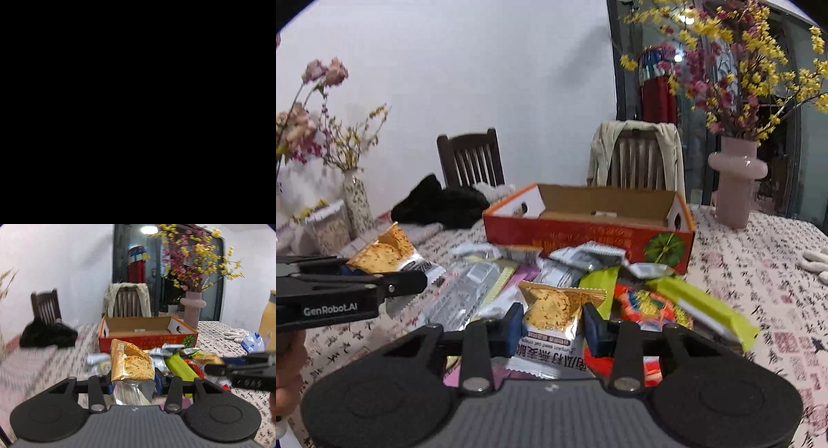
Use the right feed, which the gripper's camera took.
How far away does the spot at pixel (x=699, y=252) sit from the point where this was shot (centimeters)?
39.1 centimeters
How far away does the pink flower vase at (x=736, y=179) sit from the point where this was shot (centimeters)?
43.4 centimeters
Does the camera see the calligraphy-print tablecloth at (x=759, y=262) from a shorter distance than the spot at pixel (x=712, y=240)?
yes
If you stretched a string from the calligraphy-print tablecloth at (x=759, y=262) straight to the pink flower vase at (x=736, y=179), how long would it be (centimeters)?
19.9 centimeters
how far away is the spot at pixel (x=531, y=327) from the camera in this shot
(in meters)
0.121 meters
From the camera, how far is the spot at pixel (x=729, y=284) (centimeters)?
30.5 centimeters
